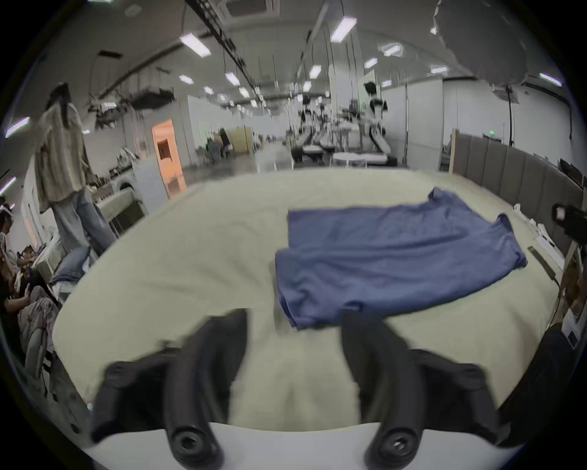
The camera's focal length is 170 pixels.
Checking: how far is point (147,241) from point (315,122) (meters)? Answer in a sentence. Taking depth into account, point (147,241) and point (315,122) are 3.86 m apart.
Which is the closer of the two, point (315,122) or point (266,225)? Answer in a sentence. Comparing point (315,122) and point (266,225), the smaller distance from the camera belongs to point (266,225).
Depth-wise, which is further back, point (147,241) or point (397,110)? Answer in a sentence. Of point (147,241) and point (397,110), the one sitting further away is point (397,110).
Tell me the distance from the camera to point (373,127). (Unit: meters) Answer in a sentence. The distance between the camera and point (373,127) comes out to 2.11 m.
